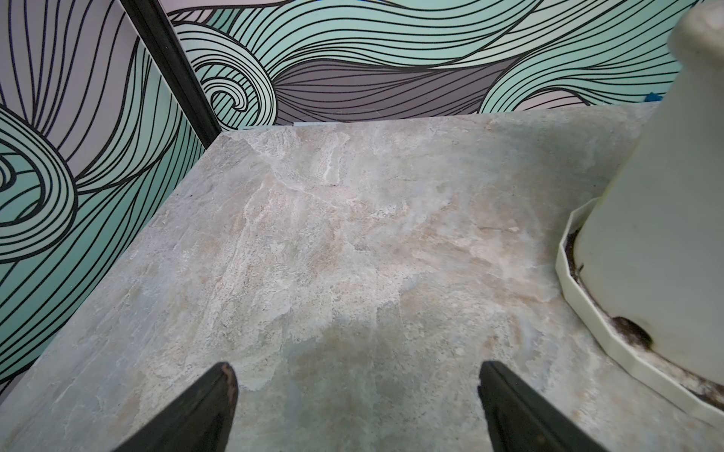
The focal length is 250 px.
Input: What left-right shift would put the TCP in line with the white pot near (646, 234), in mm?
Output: Right by 152 mm.
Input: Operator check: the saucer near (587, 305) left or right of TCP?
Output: Right.
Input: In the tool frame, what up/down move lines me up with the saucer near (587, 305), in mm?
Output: Down by 27 mm.
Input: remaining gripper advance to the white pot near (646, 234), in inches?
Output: 2 in.
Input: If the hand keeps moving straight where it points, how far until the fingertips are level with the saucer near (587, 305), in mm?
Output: 63 mm.
